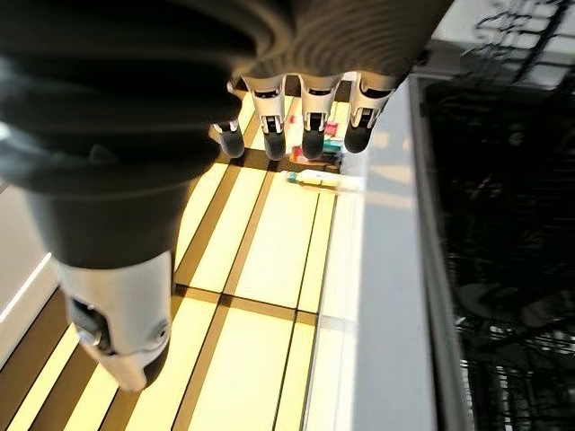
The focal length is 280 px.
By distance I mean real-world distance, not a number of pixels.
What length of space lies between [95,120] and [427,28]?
0.080 m

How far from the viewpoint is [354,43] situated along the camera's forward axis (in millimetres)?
73

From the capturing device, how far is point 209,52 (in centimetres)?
5.5

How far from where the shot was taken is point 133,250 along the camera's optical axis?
0.064 metres

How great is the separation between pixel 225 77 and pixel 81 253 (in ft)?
0.163

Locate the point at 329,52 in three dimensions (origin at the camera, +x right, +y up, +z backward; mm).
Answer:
(14, 47, -75)

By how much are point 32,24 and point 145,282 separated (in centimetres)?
5.3

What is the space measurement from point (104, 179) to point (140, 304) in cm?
3.6

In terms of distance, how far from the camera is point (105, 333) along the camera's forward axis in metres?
0.073

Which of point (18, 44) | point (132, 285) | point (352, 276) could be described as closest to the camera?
point (18, 44)

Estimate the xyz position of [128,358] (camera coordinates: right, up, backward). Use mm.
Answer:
(-40, -36, -79)

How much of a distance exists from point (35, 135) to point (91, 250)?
0.079ft

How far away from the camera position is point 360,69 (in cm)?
8.4

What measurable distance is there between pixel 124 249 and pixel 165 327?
32 millimetres

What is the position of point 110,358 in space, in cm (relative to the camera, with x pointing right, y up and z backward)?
(-4.4, -3.5, -7.7)

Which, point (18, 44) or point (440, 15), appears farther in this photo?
point (440, 15)

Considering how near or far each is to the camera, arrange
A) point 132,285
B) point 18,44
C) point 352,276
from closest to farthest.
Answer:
1. point 18,44
2. point 132,285
3. point 352,276

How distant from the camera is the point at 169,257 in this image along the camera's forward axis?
74mm

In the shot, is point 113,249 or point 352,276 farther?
point 352,276

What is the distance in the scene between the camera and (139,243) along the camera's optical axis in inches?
2.51

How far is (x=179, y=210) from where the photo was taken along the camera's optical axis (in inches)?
2.67

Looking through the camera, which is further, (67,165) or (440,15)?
(440,15)

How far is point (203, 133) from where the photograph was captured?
0.064 m
